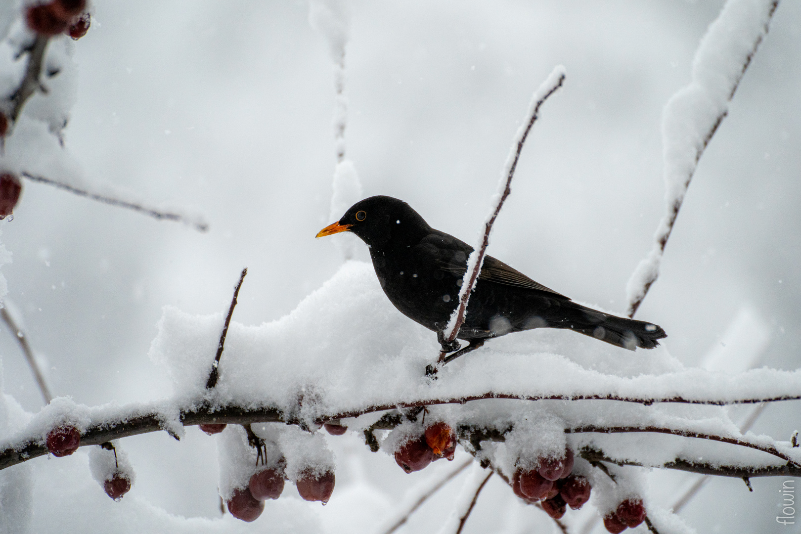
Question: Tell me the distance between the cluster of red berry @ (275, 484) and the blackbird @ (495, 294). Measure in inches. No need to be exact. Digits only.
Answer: 8

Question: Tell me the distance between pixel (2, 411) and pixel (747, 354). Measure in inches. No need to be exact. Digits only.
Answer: 23

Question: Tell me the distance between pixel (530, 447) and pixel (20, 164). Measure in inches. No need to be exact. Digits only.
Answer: 11

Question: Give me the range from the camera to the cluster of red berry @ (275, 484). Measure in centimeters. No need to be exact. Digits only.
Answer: 32

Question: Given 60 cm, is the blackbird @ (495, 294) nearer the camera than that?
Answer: Yes.

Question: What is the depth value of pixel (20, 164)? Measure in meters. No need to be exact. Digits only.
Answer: 0.18

